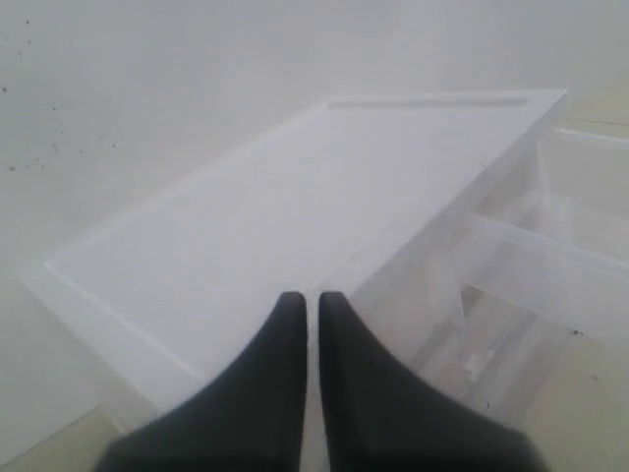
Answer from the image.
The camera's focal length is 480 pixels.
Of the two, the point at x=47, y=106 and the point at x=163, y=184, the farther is the point at x=163, y=184.
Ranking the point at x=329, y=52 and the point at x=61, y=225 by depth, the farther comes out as the point at x=329, y=52.
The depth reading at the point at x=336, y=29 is 53.3 centimeters.
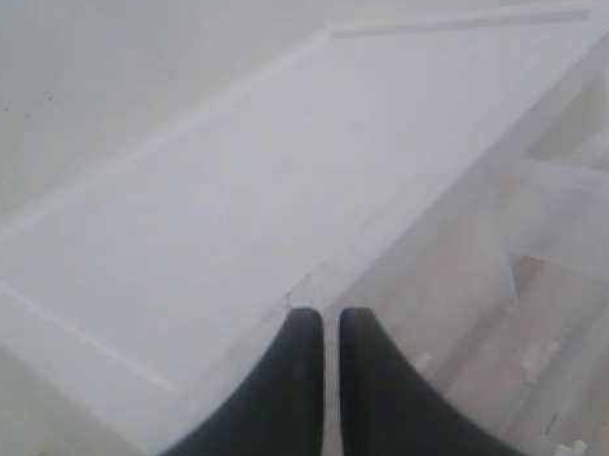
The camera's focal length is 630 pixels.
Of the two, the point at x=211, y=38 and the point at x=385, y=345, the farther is the point at x=211, y=38.
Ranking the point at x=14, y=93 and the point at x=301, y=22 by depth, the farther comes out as the point at x=301, y=22.
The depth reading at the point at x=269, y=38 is 50.6 centimeters.
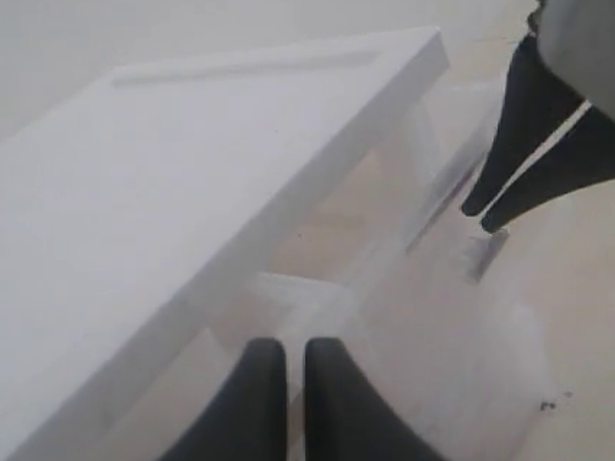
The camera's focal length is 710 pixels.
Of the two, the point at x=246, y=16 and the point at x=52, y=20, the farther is the point at x=246, y=16.
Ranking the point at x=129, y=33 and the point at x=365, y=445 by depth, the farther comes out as the point at x=129, y=33.
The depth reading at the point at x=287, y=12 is 62.1 centimeters.
